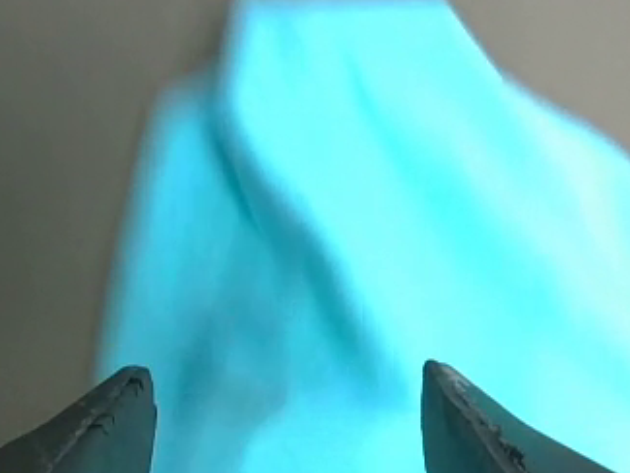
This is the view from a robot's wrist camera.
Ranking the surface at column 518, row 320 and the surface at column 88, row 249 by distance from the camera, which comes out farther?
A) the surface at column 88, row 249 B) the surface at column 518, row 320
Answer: B)
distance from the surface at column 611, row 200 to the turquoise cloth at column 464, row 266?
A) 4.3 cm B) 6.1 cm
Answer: B)
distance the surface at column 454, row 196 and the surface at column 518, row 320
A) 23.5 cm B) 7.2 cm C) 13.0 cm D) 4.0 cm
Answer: D)
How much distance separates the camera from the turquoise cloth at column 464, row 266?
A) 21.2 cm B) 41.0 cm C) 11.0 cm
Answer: A)
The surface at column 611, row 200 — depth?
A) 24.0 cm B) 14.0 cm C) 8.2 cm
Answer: A)
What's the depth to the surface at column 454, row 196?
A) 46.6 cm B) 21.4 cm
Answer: B)
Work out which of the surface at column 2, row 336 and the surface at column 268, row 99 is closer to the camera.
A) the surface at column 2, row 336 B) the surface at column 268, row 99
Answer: A)
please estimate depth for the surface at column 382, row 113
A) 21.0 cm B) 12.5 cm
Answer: A)
